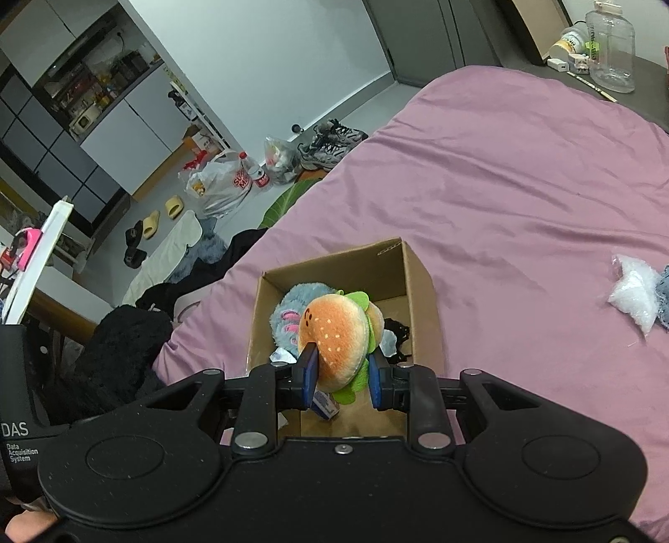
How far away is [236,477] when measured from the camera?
45mm

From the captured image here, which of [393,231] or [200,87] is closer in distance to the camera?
[393,231]

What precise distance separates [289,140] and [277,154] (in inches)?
7.40

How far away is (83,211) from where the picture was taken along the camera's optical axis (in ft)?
6.847

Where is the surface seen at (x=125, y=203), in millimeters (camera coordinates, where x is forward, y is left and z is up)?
(2161, 1887, 631)

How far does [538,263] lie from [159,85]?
8.016ft

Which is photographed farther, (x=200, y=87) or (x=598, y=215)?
(x=200, y=87)

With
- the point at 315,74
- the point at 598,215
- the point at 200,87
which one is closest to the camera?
the point at 598,215

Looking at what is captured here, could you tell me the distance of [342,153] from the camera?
1153 mm

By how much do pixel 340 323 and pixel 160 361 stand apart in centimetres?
45.2

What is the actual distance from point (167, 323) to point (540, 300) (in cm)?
62.8

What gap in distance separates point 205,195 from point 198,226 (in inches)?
8.37

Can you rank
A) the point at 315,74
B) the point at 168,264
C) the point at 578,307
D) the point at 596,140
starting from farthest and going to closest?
the point at 168,264, the point at 315,74, the point at 596,140, the point at 578,307

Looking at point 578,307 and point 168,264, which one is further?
point 168,264

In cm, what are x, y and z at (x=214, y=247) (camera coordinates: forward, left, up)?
(124.5, 55.0, 12.2)

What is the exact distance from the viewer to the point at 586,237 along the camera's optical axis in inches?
10.37

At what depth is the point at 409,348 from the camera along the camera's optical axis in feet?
0.967

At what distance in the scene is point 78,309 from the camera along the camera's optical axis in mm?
1095

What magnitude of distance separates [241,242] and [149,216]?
3.740 ft

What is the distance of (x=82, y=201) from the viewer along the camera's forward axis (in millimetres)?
2037

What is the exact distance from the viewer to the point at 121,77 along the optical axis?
61.48 inches

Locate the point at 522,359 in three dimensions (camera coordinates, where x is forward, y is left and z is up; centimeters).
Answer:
(24.5, -16.3, -7.6)

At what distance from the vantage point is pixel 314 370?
11.3 cm
